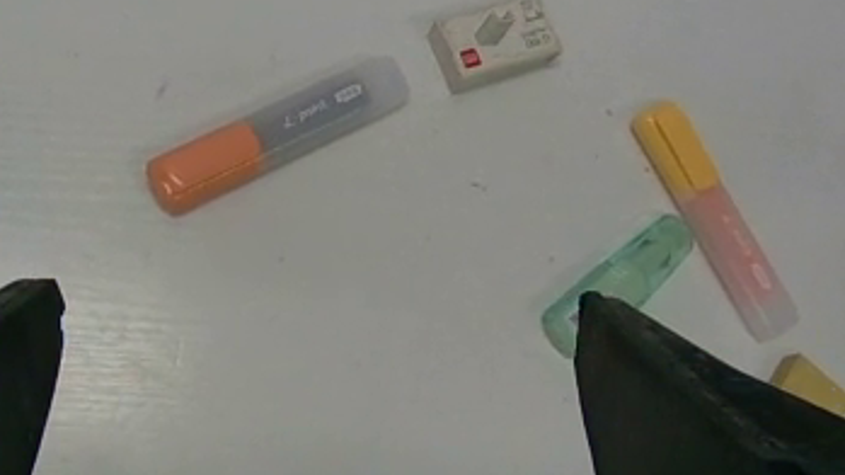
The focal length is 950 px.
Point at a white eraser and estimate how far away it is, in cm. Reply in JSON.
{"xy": [483, 47], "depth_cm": 42.3}
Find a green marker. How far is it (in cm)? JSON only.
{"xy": [633, 272], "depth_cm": 41.5}
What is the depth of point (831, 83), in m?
0.480
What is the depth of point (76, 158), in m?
0.384
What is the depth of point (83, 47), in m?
0.396
